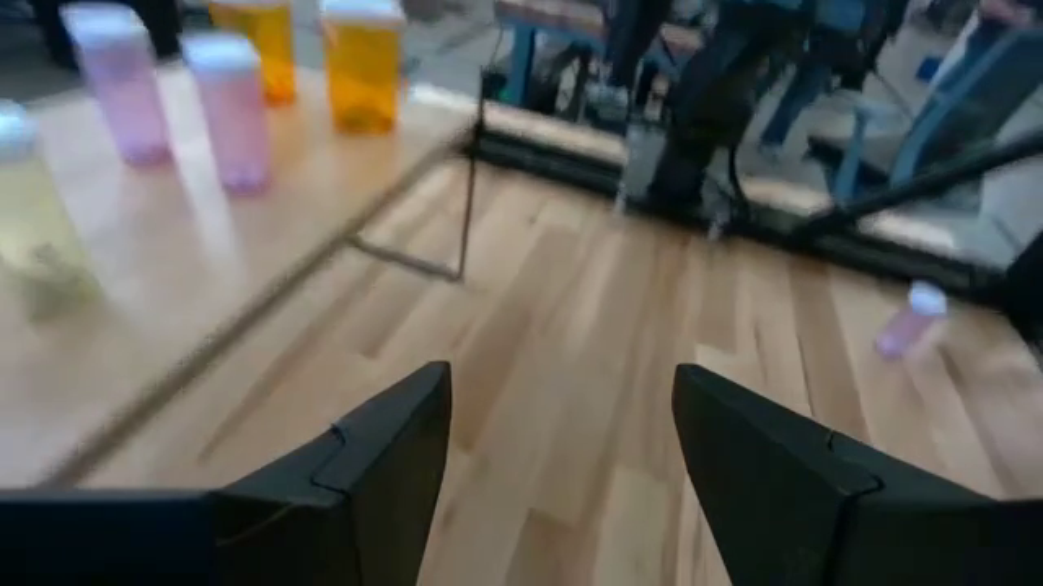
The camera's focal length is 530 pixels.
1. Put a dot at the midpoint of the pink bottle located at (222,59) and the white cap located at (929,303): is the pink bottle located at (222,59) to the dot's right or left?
left
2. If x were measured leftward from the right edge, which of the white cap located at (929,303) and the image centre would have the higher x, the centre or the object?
the centre
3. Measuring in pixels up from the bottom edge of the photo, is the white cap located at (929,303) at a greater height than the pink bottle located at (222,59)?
no
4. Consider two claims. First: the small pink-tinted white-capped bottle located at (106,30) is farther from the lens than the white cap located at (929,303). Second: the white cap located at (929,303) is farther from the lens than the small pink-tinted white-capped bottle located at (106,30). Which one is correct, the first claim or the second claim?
the second claim
